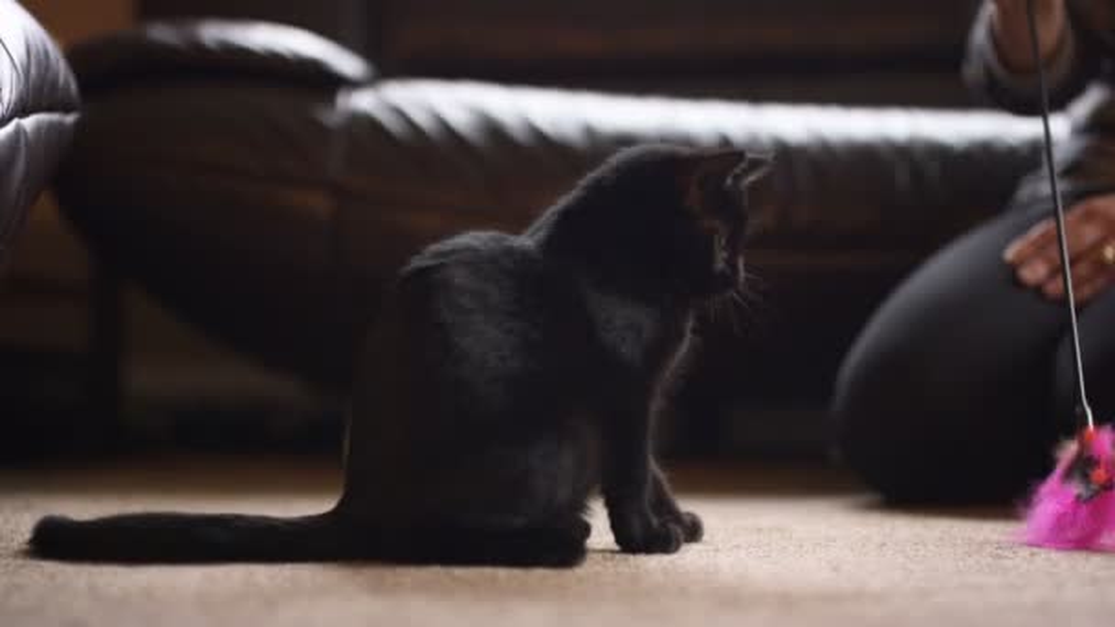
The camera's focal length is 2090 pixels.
### Report the longest visible dimension of the black kitten @ (503, 389).
The estimate for the length of the black kitten @ (503, 389) is 0.51 m.

